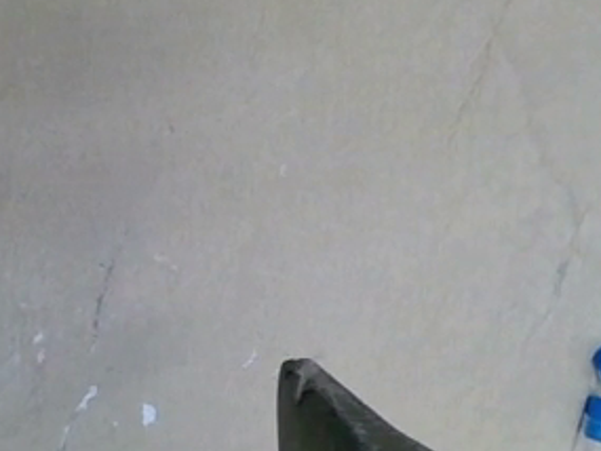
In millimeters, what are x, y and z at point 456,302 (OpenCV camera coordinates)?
(54, 27, 336)

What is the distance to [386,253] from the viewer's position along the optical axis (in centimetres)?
30.8

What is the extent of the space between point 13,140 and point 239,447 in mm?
126

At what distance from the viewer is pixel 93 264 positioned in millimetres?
236

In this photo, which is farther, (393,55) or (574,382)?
(574,382)

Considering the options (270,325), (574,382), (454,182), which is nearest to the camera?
(270,325)

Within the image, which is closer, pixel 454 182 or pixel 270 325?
pixel 270 325

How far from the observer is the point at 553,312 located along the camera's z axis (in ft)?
1.235

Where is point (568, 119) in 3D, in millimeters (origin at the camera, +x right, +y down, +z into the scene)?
(97, -39, 354)

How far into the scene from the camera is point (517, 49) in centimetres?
32.7

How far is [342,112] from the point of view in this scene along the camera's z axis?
28.1 centimetres

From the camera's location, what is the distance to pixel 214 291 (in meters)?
0.265

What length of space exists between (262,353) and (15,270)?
0.294 feet

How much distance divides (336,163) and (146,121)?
0.070 meters

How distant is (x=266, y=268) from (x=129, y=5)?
9.1cm

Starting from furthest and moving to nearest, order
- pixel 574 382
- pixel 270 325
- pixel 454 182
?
1. pixel 574 382
2. pixel 454 182
3. pixel 270 325

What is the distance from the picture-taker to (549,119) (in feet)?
1.138

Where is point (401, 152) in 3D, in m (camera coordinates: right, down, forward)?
(0.031, -0.024, 0.302)

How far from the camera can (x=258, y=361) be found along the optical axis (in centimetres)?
28.2

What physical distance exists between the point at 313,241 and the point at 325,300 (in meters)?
0.022

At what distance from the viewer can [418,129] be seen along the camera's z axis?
0.304m

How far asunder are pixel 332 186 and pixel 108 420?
98 millimetres
